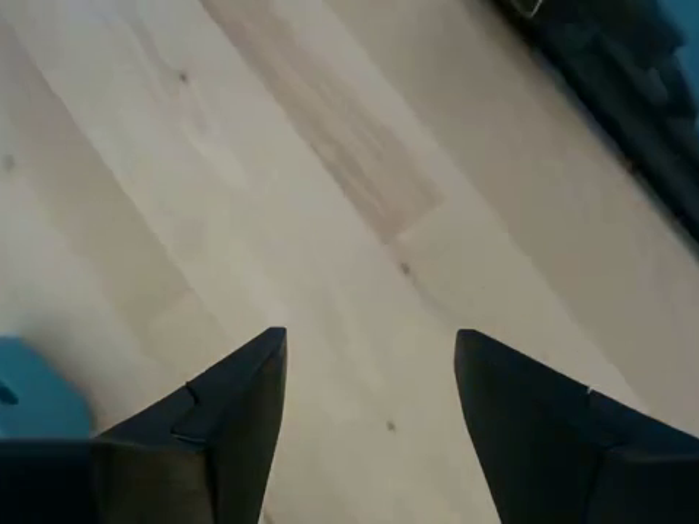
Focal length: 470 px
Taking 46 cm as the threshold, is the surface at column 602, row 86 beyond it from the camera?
nope

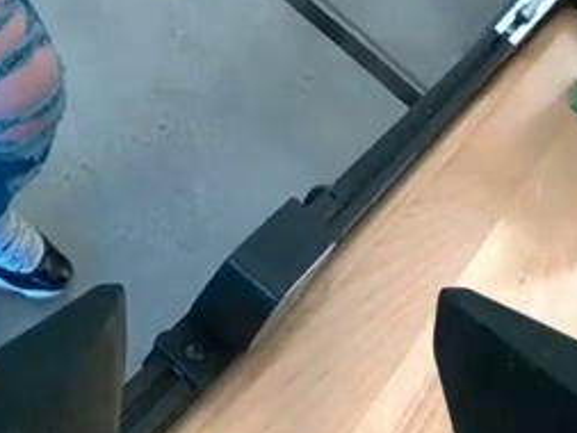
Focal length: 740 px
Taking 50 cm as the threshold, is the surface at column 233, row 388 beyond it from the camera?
nope

